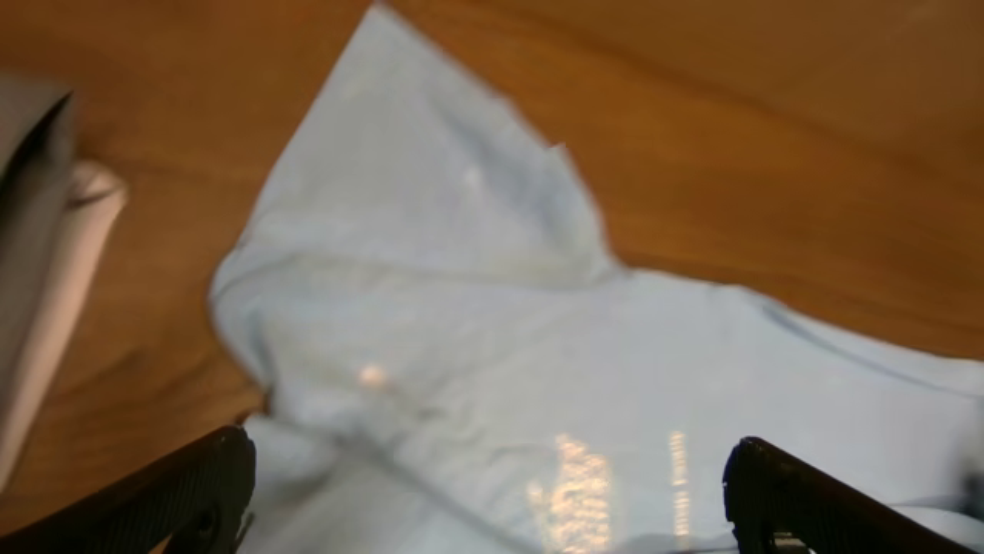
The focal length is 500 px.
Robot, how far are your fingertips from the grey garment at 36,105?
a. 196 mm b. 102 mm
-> a
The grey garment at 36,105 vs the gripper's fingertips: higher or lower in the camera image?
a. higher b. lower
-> a
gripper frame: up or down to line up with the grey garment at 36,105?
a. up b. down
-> a
